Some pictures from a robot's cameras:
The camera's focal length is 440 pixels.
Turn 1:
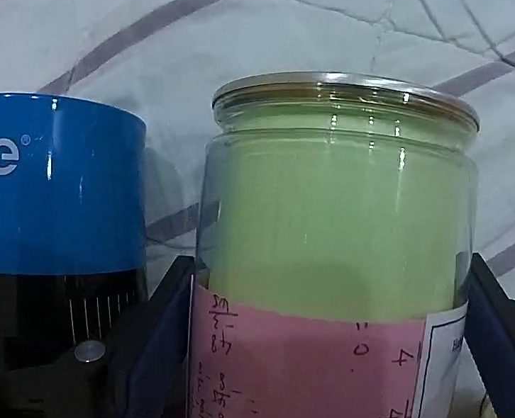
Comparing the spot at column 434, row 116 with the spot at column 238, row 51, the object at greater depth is the spot at column 238, row 51.
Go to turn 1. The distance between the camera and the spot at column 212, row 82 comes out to 144 millimetres.
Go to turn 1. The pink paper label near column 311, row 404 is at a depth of 80 millimetres.
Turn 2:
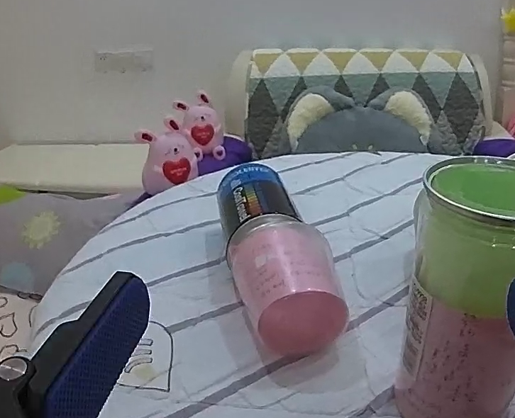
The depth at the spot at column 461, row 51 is 1184 millimetres.
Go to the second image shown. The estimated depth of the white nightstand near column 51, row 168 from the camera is 1399 millimetres.
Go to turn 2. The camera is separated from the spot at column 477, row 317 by 154 millimetres.
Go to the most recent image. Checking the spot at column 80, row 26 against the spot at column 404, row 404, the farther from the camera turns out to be the spot at column 80, row 26.
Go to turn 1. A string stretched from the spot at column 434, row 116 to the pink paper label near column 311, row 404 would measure 63 millimetres.
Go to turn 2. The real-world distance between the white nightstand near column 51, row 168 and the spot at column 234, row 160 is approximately 736 millimetres.
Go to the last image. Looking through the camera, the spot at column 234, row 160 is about 1078 millimetres away.
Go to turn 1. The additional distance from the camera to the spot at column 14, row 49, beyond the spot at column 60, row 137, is 62 millimetres.
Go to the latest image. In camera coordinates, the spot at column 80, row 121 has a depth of 1579 millimetres.
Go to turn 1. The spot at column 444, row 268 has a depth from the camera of 85 millimetres.
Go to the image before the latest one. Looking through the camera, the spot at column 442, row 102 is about 80 millimetres away.
